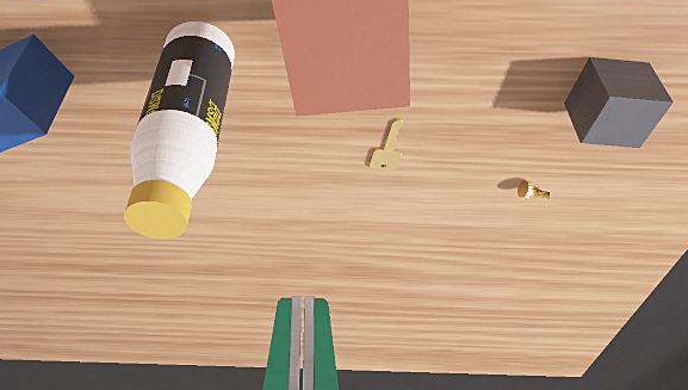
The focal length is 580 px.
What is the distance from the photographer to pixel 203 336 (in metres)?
0.667

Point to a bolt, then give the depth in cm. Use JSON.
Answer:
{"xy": [530, 190], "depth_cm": 45.3}

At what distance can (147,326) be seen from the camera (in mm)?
647

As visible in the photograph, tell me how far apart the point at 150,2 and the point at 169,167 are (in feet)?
0.393

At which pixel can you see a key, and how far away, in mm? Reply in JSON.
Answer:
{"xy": [388, 153], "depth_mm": 432}

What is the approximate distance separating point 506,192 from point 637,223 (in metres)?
0.123

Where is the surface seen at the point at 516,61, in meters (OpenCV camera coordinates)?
(0.110, -0.085, 0.373)

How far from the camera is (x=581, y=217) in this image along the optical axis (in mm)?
499

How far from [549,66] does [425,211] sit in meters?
0.163

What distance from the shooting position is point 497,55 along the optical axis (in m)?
0.369

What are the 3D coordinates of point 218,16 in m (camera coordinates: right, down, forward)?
(-0.076, -0.108, 0.342)

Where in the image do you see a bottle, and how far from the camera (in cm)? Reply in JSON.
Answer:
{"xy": [179, 129], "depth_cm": 28.5}

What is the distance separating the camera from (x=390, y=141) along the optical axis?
423 millimetres

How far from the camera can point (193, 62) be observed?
1.047 ft

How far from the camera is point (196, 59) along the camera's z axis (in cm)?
32.2

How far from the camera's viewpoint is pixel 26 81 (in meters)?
0.333
